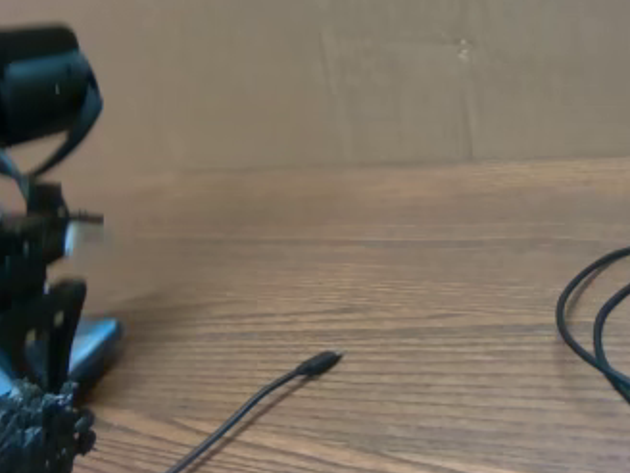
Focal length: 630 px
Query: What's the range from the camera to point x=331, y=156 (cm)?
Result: 70.7 cm
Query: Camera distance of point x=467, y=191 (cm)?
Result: 57.9 cm
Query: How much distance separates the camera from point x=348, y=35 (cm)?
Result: 63.0 cm
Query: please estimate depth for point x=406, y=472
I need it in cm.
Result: 31.9 cm
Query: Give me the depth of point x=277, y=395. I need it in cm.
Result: 39.4 cm
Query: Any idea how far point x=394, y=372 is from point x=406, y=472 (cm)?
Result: 7.6 cm
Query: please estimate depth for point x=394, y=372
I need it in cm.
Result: 38.6 cm
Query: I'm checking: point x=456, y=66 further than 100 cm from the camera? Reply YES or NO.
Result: NO
